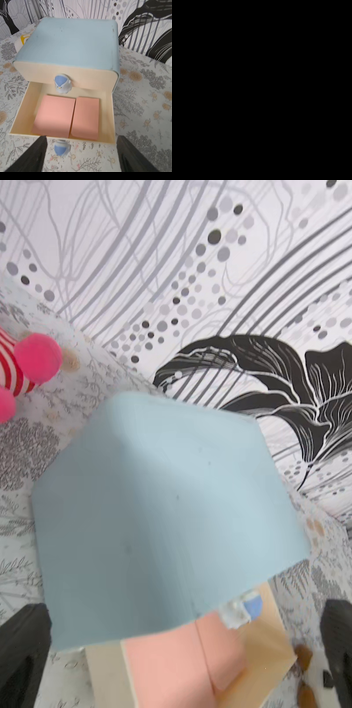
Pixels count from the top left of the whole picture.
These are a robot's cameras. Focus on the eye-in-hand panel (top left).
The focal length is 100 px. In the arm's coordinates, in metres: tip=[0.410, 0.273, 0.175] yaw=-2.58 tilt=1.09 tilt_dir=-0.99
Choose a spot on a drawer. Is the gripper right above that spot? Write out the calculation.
Drawer: at (19, 113)
Spot straight below the gripper: (84, 152)
Gap right in the picture ≈ -0.116 m
Gap up in the picture ≈ 0.049 m
Picture right, in the arm's axes = (cos(yaw), sin(yaw)) = (cos(-2.58), sin(-2.58)) = (-0.846, -0.533)
Picture up, in the arm's axes = (-sin(yaw), cos(yaw)) = (0.533, -0.846)
Move = gap right × picture right + gap up × picture up = -0.116 × (-0.846, -0.533) + 0.049 × (0.533, -0.846) = (0.124, 0.020) m
Target = tip + move = (0.410, 0.273) + (0.124, 0.020) = (0.534, 0.293) m
Distance to move = √(0.124² + 0.020²) = 0.126 m
Lined up (within 0.02 m)? 0.126 ≥ 0.02, so no
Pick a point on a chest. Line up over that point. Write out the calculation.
Chest: at (72, 43)
Spot straight below the gripper: (84, 152)
Gap right in the picture ≈ -0.019 m
Gap up in the picture ≈ 0.136 m
Picture right, in the arm's axes = (cos(yaw), sin(yaw)) = (cos(-2.58), sin(-2.58)) = (-0.846, -0.533)
Picture up, in the arm's axes = (-sin(yaw), cos(yaw)) = (0.533, -0.846)
Move = gap right × picture right + gap up × picture up = -0.019 × (-0.846, -0.533) + 0.136 × (0.533, -0.846) = (0.089, -0.105) m
Target = tip + move = (0.410, 0.273) + (0.089, -0.105) = (0.499, 0.168) m
Distance to move = √(0.089² + (-0.105)²) = 0.138 m
Lined up already (within 0.02 m)? 0.138 ≥ 0.02, so no
